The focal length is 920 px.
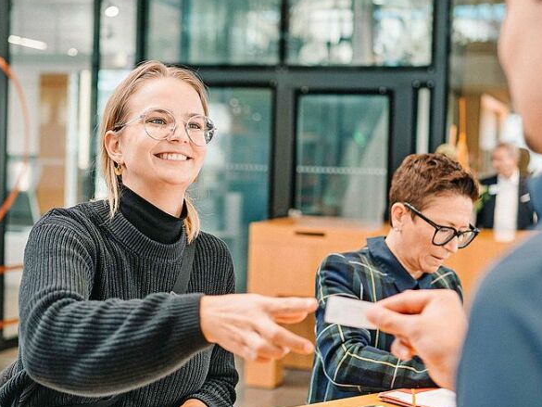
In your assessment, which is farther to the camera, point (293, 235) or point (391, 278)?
point (293, 235)

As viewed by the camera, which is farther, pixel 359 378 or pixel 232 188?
pixel 232 188

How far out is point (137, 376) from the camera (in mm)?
1476

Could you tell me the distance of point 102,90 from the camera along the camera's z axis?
8.46m

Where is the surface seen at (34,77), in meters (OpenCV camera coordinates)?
(-1.96, -1.04, 7.54)

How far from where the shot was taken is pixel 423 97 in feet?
27.4

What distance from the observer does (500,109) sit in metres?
8.27

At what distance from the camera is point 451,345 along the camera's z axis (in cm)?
128

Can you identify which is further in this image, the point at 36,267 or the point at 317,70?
the point at 317,70

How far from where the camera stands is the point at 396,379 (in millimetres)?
2529

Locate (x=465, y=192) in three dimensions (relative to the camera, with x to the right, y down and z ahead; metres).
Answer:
(0.59, -0.03, 2.82)

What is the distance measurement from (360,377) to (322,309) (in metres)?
0.22

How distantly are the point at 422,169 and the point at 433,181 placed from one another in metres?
0.05

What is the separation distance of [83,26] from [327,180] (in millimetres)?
2635

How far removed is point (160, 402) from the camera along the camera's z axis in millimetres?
2030

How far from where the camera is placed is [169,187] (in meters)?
2.18

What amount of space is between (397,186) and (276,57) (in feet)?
19.7

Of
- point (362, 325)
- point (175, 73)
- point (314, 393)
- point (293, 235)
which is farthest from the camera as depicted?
point (293, 235)

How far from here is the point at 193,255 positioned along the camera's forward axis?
2241 millimetres

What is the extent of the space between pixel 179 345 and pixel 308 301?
224 mm

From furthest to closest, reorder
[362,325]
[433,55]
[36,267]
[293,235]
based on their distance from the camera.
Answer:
1. [433,55]
2. [293,235]
3. [36,267]
4. [362,325]

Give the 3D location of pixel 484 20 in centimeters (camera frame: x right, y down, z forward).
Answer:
(191, -164, 832)

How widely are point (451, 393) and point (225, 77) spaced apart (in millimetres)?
6667
